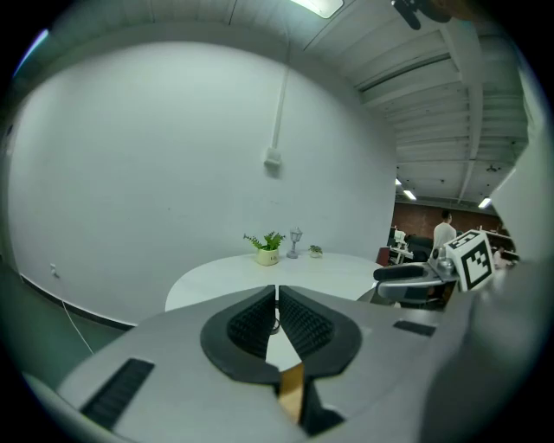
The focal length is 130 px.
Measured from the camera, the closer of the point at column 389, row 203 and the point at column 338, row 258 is the point at column 338, row 258.
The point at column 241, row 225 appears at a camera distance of 0.734 m.
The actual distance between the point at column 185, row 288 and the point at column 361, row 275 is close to 0.821 m.
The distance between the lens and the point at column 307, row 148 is 0.837 m.
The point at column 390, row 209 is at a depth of 1.530 m.
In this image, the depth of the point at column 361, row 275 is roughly 0.622 m.
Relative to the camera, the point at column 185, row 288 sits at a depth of 0.353 m.
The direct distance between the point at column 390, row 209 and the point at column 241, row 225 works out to 2.016 m.
